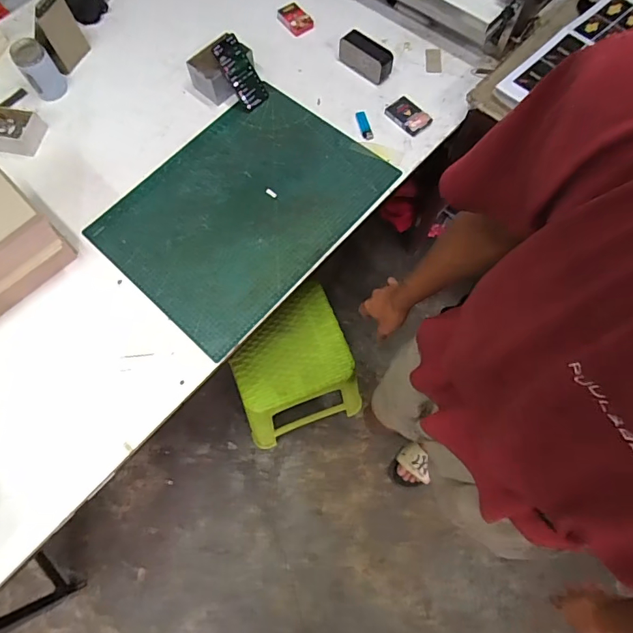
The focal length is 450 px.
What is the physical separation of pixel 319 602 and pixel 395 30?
1.638 m

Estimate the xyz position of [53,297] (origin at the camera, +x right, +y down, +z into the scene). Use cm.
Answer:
(-57.4, -4.3, 93.8)

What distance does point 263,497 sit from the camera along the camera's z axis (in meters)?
1.495

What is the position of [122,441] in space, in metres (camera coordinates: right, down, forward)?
(-0.371, 0.234, 0.854)

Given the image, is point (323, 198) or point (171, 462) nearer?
point (323, 198)

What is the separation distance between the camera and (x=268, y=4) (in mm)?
1293

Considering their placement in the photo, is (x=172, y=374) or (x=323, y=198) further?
(x=323, y=198)

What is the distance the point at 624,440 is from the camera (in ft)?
0.963

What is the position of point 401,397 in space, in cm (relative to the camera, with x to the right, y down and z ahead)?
(14.0, 13.2, 78.3)

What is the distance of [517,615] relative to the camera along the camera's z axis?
1.452 m

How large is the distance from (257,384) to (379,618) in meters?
0.843

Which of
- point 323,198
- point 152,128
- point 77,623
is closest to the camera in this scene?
point 323,198

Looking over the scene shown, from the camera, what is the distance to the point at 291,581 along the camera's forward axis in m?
1.411

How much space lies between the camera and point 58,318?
3.042 ft

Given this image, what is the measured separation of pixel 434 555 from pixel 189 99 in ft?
5.035

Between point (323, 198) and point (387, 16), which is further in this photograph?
point (387, 16)

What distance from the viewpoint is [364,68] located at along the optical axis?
114.2cm

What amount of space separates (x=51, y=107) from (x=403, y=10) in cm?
101.7

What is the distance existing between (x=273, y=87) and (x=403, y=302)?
31.11 inches

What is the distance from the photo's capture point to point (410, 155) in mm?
1064

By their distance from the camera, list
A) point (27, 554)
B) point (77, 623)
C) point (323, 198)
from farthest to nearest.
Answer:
point (77, 623) → point (323, 198) → point (27, 554)

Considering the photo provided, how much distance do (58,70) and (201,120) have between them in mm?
474

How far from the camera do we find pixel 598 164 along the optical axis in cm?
26.0
